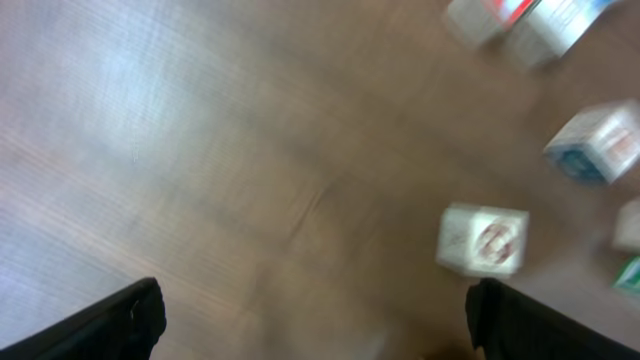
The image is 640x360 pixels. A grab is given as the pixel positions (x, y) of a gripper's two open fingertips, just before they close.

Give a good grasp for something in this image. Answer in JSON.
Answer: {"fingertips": [[426, 293], [521, 200]]}

